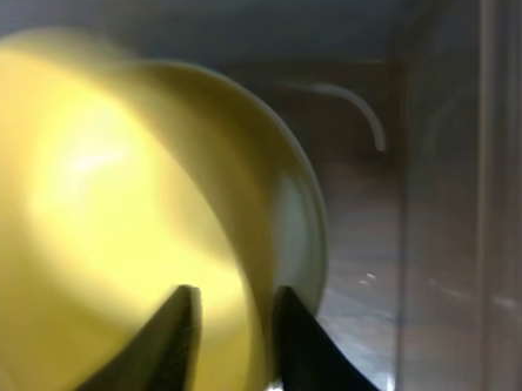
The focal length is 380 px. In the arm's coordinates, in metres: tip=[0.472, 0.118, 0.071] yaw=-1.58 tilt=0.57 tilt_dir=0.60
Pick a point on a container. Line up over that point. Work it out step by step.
Container: at (395, 58)
Where the gripper would land: (294, 260)
Error right in the image ≈ 0.042 m
Error up in the image ≈ 0.086 m
Image right, in the arm's axes = (cos(yaw), sin(yaw)) = (cos(-1.58), sin(-1.58)) = (-0.009, -1.000)
Image up, in the arm's axes = (-sin(yaw), cos(yaw)) = (1.000, -0.009)
Move = error right × image right + error up × image up = 0.042 × (-0.009, -1.000) + 0.086 × (1.000, -0.009) = (0.086, -0.043) m
Goal = tip + move = (0.472, 0.118) + (0.086, -0.043) = (0.558, 0.075) m
Length of the move = √(0.086² + (-0.043)²) = 0.096 m
Lined up before the move (within 0.02 m)? 0.096 ≥ 0.02, so no
